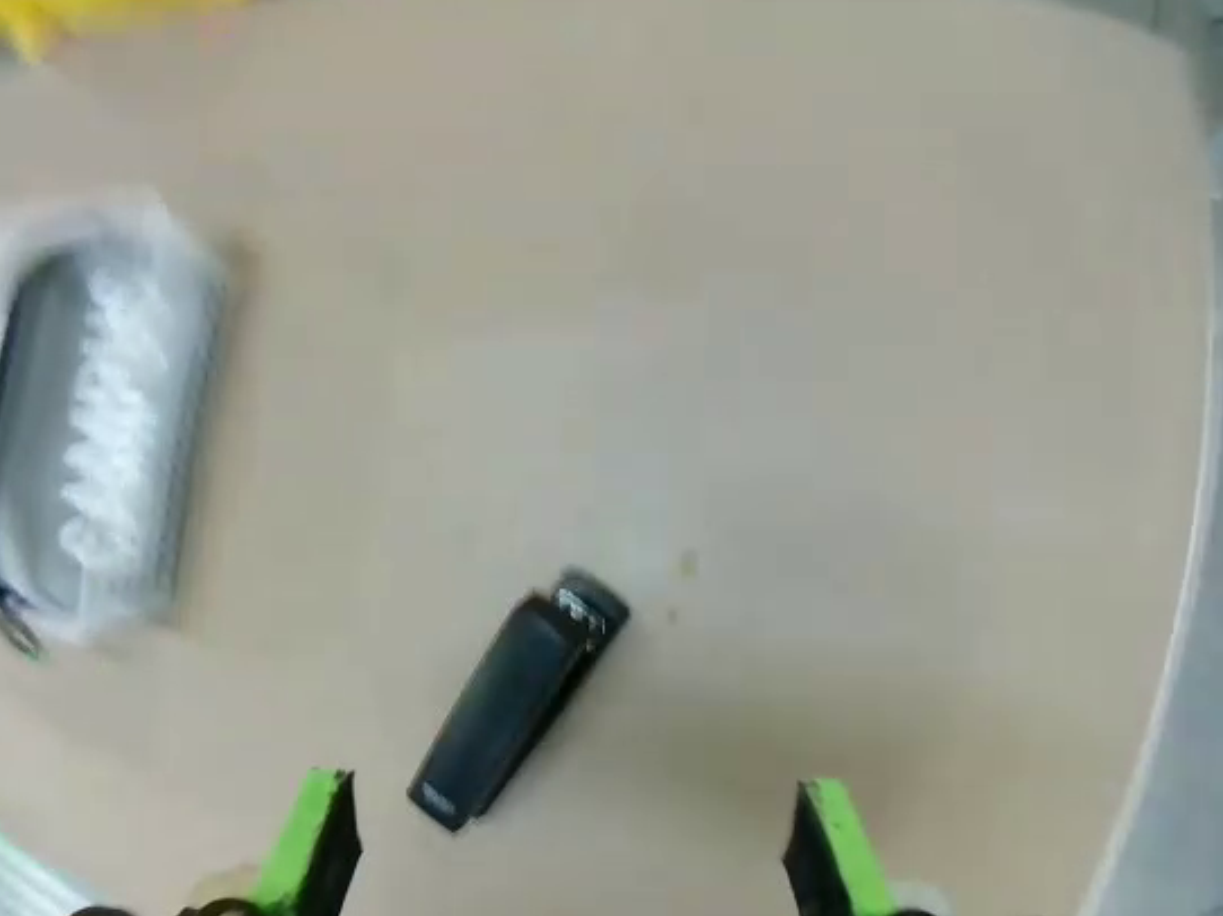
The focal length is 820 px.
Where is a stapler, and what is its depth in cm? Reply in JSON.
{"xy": [517, 700], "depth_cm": 29.2}
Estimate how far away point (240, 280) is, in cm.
39.6
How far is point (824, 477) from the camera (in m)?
0.312
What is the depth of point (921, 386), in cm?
29.9
